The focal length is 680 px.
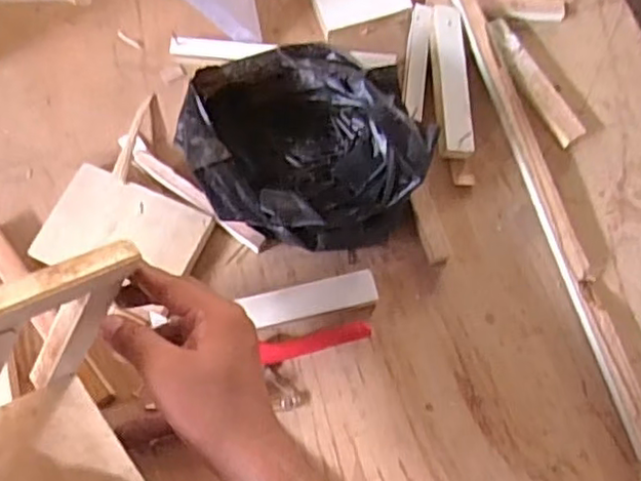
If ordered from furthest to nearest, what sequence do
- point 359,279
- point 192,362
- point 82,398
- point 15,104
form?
point 15,104, point 359,279, point 82,398, point 192,362

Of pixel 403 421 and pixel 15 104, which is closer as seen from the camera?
pixel 403 421

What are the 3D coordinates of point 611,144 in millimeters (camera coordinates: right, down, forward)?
(269, -89, 616)

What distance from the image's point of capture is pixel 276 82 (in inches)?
24.32

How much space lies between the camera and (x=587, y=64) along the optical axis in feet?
2.124

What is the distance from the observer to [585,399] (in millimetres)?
546

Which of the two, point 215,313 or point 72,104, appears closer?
point 215,313

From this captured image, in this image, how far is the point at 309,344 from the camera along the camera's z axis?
561 mm

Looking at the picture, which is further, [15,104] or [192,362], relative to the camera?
[15,104]

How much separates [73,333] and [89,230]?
0.136 m

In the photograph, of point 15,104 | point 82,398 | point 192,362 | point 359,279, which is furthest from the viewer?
point 15,104

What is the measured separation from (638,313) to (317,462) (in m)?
0.297

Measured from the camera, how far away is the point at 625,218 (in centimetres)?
59.8

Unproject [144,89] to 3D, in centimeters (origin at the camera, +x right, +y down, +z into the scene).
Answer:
(-16.3, -13.9, 62.7)

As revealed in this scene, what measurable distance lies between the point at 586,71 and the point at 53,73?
1.654ft

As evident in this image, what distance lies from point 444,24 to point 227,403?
414mm

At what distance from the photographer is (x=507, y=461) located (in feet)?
1.749

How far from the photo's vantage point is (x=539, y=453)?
536mm

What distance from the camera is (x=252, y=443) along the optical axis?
1.272 feet

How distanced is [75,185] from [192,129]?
0.409 ft

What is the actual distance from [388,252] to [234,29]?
0.246 meters

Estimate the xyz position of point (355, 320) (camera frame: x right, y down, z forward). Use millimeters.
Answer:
(29, 67, 566)

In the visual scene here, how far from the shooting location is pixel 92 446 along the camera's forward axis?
493 mm
